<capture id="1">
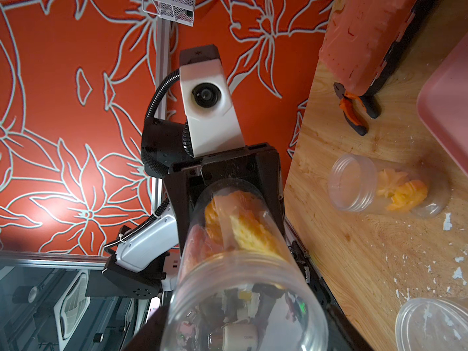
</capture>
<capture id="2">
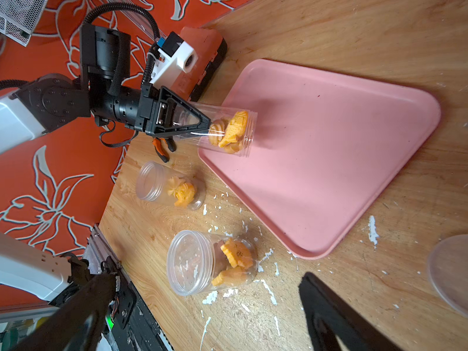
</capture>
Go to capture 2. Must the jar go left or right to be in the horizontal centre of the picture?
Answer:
Right
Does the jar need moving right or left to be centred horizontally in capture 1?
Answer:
Left
